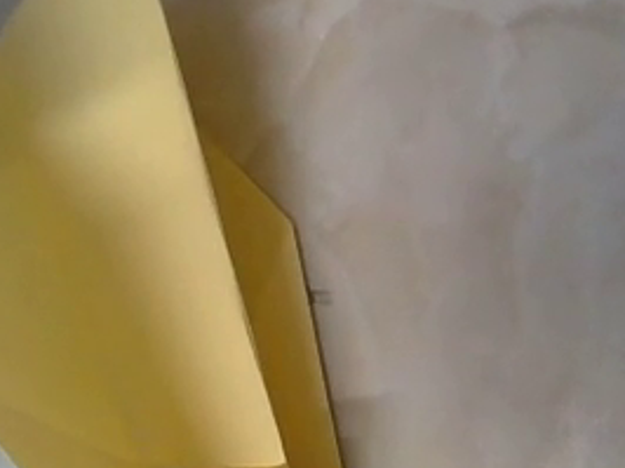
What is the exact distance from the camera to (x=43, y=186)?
0.193 meters

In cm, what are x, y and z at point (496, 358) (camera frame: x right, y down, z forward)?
(2.8, 1.9, 13.8)

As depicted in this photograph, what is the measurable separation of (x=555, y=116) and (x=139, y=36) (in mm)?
77

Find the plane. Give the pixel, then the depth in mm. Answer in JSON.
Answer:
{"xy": [102, 306], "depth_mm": 185}

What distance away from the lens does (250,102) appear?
17.9 centimetres

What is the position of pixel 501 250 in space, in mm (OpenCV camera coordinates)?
(28, 2, 136)

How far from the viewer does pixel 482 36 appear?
137mm

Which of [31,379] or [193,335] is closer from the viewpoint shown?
[193,335]

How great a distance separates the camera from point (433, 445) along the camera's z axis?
0.148 metres

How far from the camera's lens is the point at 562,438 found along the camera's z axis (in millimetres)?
130

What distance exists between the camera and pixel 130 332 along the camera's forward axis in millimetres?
180

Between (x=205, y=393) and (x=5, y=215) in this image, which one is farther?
(x=5, y=215)

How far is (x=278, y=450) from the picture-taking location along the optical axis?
156 millimetres

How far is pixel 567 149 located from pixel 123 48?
0.084 metres

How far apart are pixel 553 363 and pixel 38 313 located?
11.1cm

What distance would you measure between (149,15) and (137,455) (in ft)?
0.267

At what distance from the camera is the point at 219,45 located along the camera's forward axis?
0.605 ft

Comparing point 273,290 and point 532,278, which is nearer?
point 532,278
